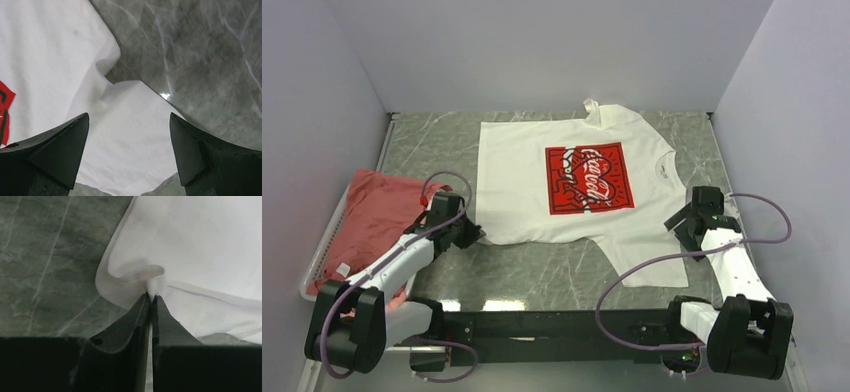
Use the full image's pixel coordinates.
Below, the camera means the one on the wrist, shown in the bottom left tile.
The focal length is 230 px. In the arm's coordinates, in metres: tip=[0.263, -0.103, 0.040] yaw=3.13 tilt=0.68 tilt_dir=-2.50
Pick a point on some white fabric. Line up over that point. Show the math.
White fabric: pixel (226, 218)
Spot straight below the gripper: (132, 280)
Offset right in the picture: about 0.090 m
Offset up in the picture: about 0.036 m
Picture right, in the arm's axes = (cos(yaw), sin(yaw)) = (cos(3.13), sin(3.13)) = (-1.000, 0.012)
Picture up, in the arm's axes = (-sin(yaw), cos(yaw)) = (-0.012, -1.000)
Move = offset right * picture right + offset up * picture up = 0.090 * (-1.000, 0.012) + 0.036 * (-0.012, -1.000) = (-0.090, -0.035) m
New position = tip + move = (0.263, -0.103) + (-0.090, -0.035) = (0.173, -0.138) m
Length of the move = sqrt((-0.090)^2 + (-0.035)^2) = 0.097 m
Lined up to begin with (within 0.02 m)? 0.097 >= 0.02, so no
